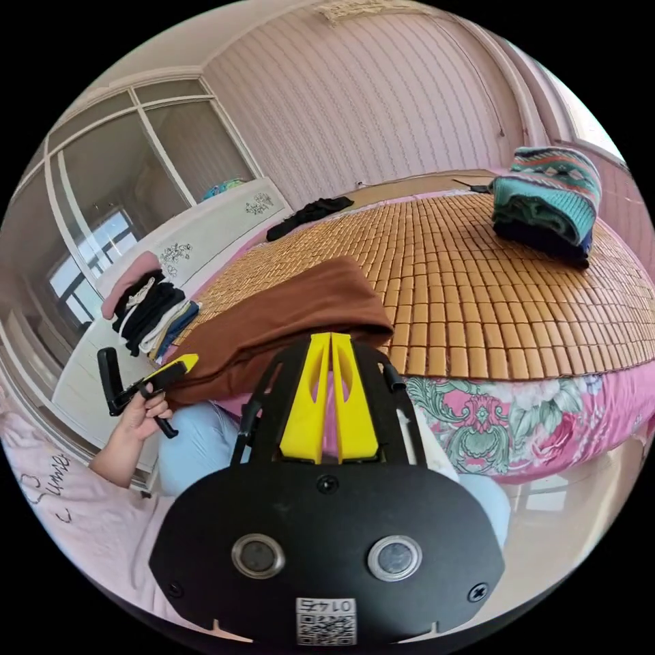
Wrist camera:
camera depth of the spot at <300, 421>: 68 mm
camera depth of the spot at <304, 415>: 70 mm
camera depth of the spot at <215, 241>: 1244 mm
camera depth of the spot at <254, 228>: 1534 mm
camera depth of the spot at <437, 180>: 924 mm
